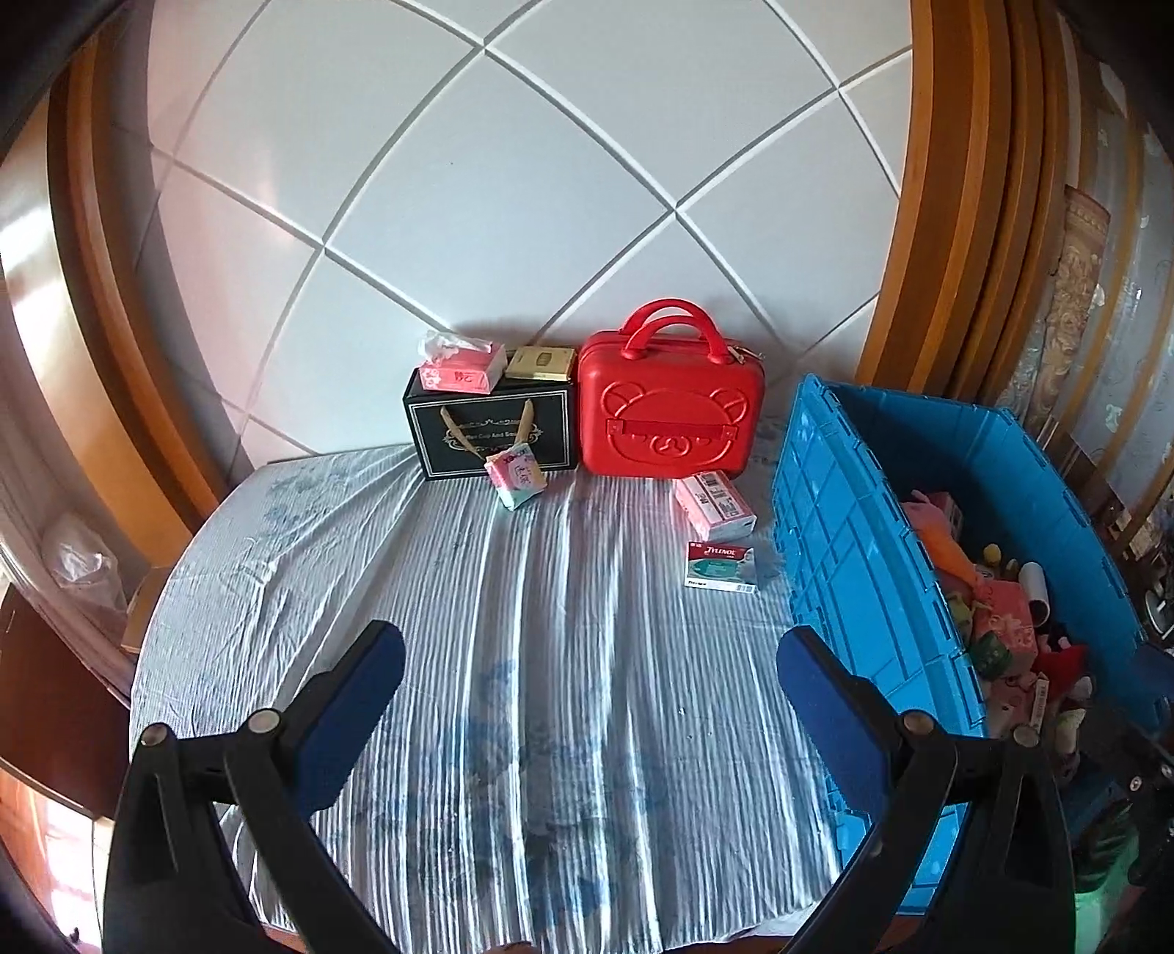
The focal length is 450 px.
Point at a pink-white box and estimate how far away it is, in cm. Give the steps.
Position in the image: (714, 503)
Opposite edges: (695, 475), (735, 540)
Size in the image = √((735 - 695)² + (540 - 475)²) = 76 px
Actual size ≈ 12.5 cm
Depth = focal length · actual size / size in the image = 450 · 12.5 / 76 = 74.0 cm
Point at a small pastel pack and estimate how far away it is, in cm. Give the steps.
Position in the image: (516, 475)
Opposite edges: (502, 451), (528, 499)
Size in the image = √((528 - 502)² + (499 - 451)²) = 55 px
Actual size ≈ 8.9 cm
Depth = focal length · actual size / size in the image = 450 · 8.9 / 55 = 72.8 cm
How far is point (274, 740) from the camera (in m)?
0.063
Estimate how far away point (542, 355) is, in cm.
74.4
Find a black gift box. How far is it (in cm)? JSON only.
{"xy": [488, 429], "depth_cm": 74.2}
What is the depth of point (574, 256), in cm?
67.9
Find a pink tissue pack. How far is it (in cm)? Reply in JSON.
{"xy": [462, 366], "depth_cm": 64.6}
